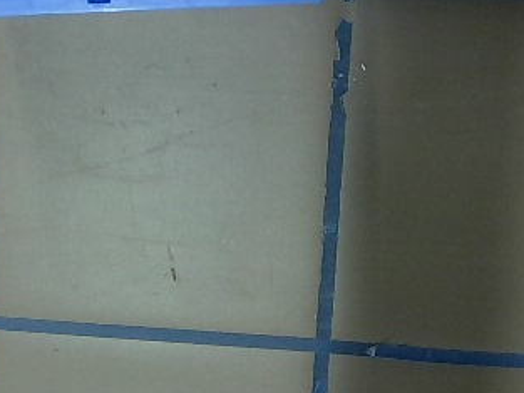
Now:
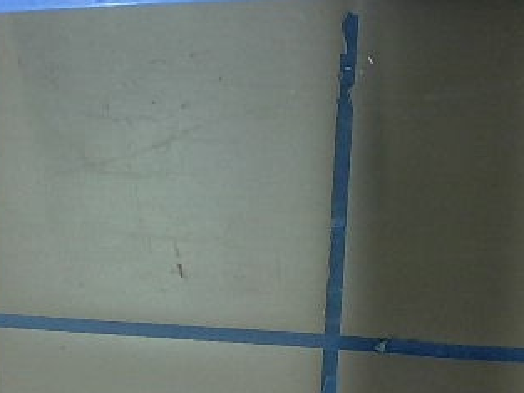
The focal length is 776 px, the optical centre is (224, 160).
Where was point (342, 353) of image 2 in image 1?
[333, 357]
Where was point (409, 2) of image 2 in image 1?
[402, 10]
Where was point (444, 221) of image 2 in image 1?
[435, 227]
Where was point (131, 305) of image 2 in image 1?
[124, 308]
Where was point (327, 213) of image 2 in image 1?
[319, 218]
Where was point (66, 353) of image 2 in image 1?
[58, 356]
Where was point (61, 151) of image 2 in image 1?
[56, 154]
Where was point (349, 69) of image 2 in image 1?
[342, 76]
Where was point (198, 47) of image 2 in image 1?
[193, 53]
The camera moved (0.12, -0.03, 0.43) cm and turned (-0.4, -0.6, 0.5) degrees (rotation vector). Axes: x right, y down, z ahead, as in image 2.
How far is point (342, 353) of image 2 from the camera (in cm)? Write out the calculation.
In image 1: (333, 357)
Lens distortion: small
With the camera's turn undone = (333, 357) rotated by (0.4, 0.6, -0.5) degrees = (343, 351)
Disparity in y = 351 - 353 = -2 px, too small to triangulate
Depth: about 51.8 cm
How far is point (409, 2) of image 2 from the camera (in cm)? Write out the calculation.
In image 1: (402, 10)
Lens distortion: small
With the camera's turn undone = (402, 10) rotated by (0.4, 0.6, -0.5) degrees = (409, 2)
Disparity in x = 409 - 409 = 0 px, too small to triangulate
Depth: about 46.5 cm
